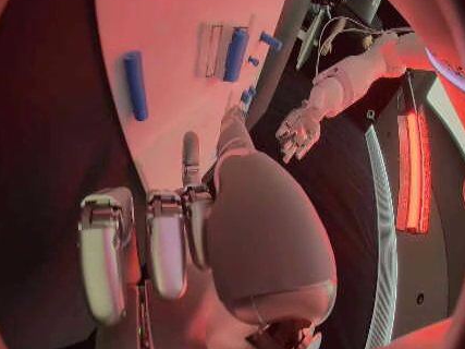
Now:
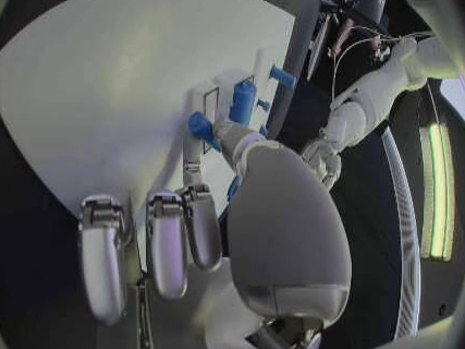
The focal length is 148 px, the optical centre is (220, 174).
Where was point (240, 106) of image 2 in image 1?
[236, 45]
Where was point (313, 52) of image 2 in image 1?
[303, 42]
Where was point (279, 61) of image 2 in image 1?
[270, 29]
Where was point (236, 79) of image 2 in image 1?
[235, 24]
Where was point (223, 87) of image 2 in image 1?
[225, 27]
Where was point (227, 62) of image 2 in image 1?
[228, 14]
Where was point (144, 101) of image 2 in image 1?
[174, 16]
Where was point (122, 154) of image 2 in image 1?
[152, 48]
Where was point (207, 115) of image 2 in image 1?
[212, 43]
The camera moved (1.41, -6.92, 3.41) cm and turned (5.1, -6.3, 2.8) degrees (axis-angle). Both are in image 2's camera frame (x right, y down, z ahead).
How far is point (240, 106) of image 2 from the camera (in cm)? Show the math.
Same point in image 1: (236, 45)
Lens distortion: too large to triangulate
Depth by eye ≈ 14.3 cm
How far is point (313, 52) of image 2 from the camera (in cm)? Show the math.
Same point in image 1: (303, 42)
Lens distortion: too large to triangulate
Depth by eye ≈ 115.8 cm
